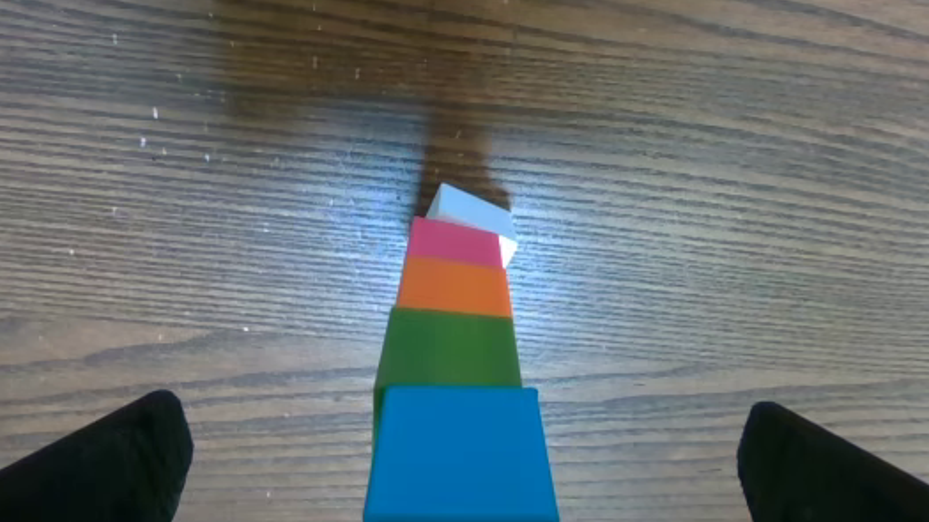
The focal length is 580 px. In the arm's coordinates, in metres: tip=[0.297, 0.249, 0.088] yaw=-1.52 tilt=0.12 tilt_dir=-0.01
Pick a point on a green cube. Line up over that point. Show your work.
Green cube: at (450, 349)
Where the gripper would land: (463, 395)
Error right in the picture ≈ -0.003 m
Error up in the picture ≈ 0.006 m
Picture right, in the arm's axes = (cos(yaw), sin(yaw)) = (cos(-1.52), sin(-1.52)) = (0.051, -0.999)
Picture up, in the arm's axes = (-sin(yaw), cos(yaw)) = (0.999, 0.051)
Move = error right × picture right + error up × picture up = -0.003 × (0.051, -0.999) + 0.006 × (0.999, 0.051) = (0.006, 0.003) m
Target = tip + move = (0.297, 0.249) + (0.006, 0.003) = (0.303, 0.252) m
Length of the move = √(0.006² + 0.003²) = 0.007 m
Lined up to begin with (within 0.02 m)? 0.007 < 0.02, so yes
